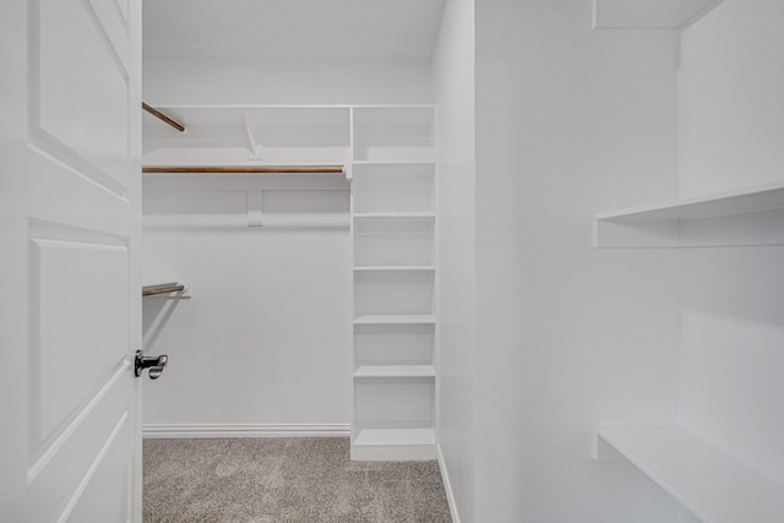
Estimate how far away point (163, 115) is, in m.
2.383
